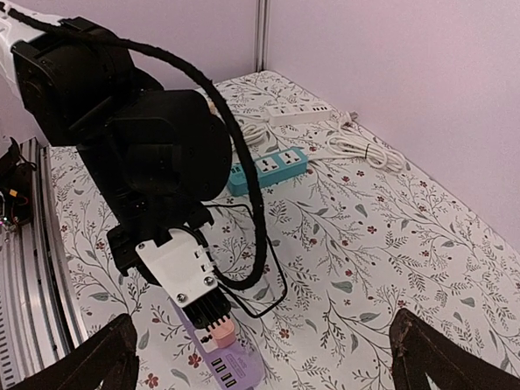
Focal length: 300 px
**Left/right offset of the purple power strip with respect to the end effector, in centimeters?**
left: 2.8 cm

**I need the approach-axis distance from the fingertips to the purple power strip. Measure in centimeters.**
~11.7 cm

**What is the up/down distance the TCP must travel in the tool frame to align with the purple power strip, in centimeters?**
down: 23.9 cm

